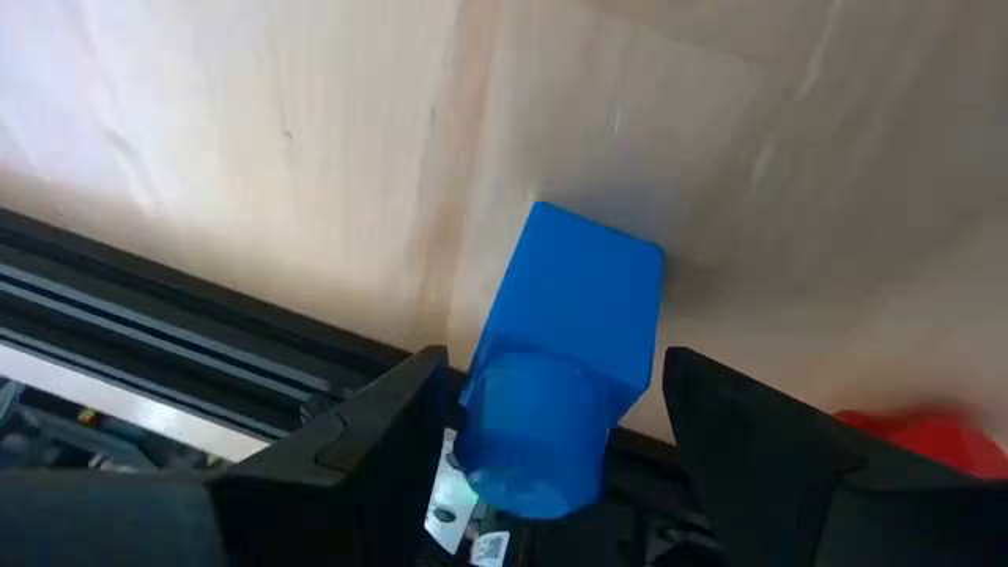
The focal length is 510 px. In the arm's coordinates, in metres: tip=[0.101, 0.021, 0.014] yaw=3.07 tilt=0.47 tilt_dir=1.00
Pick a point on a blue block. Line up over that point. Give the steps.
Blue block: pixel (570, 363)
Spot straight below the gripper: (574, 290)
Gap right in the image ≈ 0.004 m
Gap up in the image ≈ 0.019 m (measured parallel to the ground, though from here the point appears below the landing spot)
Image right, in the arm's axes = (cos(yaw), sin(yaw)) = (cos(3.07), sin(3.07)) = (-0.997, 0.072)
Image up, in the arm's axes = (-sin(yaw), cos(yaw)) = (-0.072, -0.997)
Move = gap right · image right + gap up · image up = 0.004 · (-0.997, 0.072) + 0.019 · (-0.072, -0.997) = (-0.005, -0.019) m
New position = tip + move = (0.101, 0.021) + (-0.005, -0.019) = (0.096, 0.002) m
Distance to move = √((-0.005)² + (-0.019)²) = 0.01965 m
Already lined up (within 0.02 m)? 0.01965 < 0.02, so yes
